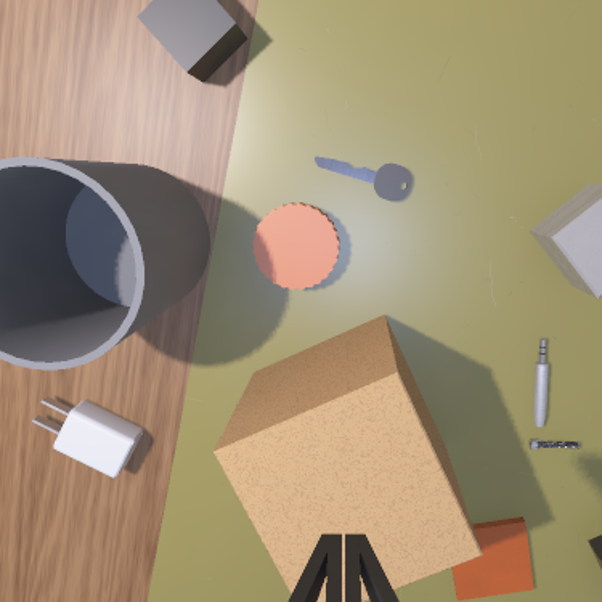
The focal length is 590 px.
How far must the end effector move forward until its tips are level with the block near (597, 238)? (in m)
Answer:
0.159 m more.
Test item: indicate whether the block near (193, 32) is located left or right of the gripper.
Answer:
Left, as far as I can tell.
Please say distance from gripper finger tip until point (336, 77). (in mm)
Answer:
Estimated at 234 mm.
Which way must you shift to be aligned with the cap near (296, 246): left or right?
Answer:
Left!
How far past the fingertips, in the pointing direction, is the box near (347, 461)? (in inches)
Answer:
Around 3.8 in to go.
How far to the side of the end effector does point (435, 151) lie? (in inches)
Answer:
1.9 in right, approximately.
